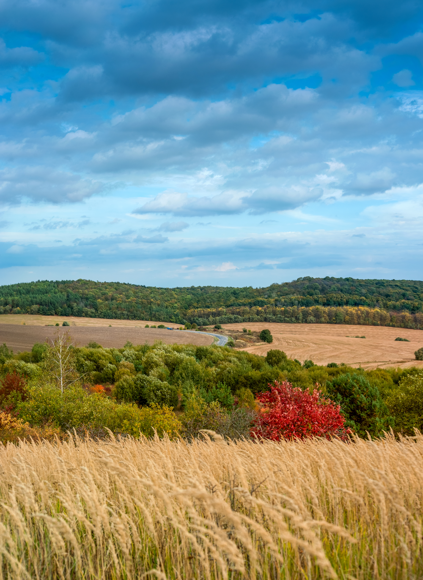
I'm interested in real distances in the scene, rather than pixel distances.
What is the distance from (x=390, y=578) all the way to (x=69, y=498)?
8.95 feet

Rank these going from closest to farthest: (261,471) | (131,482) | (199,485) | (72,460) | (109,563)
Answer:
(199,485)
(109,563)
(131,482)
(261,471)
(72,460)

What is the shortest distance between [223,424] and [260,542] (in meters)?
12.9

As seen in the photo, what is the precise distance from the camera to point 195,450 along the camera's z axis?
22.4ft

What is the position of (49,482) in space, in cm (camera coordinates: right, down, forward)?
(-188, 223, 419)

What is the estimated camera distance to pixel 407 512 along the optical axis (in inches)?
90.5

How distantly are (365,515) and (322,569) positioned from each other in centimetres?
76

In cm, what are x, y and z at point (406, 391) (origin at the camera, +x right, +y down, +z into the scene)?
(981, 509, 1814)

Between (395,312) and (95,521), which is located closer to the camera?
(95,521)

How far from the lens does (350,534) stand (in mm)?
3129

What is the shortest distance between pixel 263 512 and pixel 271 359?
39632mm

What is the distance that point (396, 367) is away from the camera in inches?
1603

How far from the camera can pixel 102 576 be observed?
103 inches

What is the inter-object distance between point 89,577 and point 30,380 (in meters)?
30.1

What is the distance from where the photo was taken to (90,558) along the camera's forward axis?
2973 millimetres

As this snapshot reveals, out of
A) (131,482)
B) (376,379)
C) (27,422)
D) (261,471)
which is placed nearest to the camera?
(131,482)

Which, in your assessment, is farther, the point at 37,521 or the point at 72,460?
the point at 72,460

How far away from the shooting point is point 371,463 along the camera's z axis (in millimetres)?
4305

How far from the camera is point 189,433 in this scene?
56.3 feet

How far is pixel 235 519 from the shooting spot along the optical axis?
6.23ft

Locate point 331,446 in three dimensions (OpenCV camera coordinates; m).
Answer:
(1.74, 2.28, 5.25)

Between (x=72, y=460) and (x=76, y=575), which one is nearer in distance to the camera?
(x=76, y=575)

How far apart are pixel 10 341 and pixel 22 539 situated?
54.5 meters
